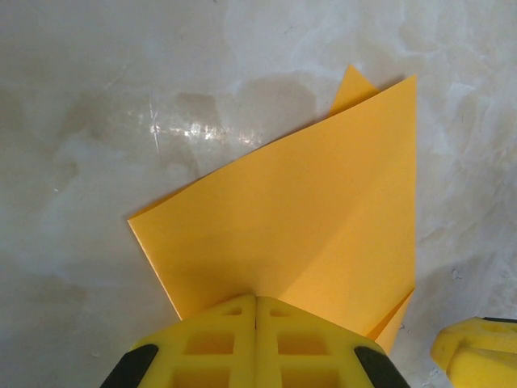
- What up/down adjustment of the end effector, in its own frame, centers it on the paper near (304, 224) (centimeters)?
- The up/down offset of the paper near (304, 224) from the tool axis, in the gripper's frame, is 2.3 cm up.
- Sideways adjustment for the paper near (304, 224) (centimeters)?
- Seen from the wrist camera, the paper near (304, 224) is offset from the fingertips by 1.4 cm right.
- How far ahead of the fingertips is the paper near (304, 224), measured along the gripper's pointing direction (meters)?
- Along where the gripper points, the separation between its tips and the paper near (304, 224) is 0.013 m.
